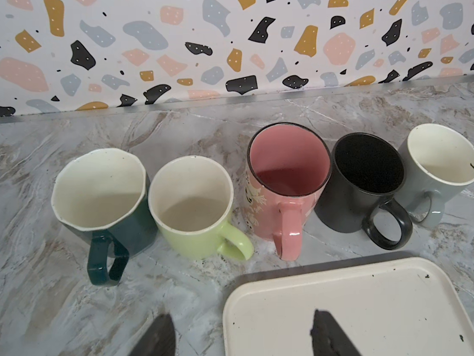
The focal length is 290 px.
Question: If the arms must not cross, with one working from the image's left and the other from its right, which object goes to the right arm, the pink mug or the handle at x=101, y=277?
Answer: the pink mug

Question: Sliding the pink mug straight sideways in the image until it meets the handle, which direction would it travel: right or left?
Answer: left

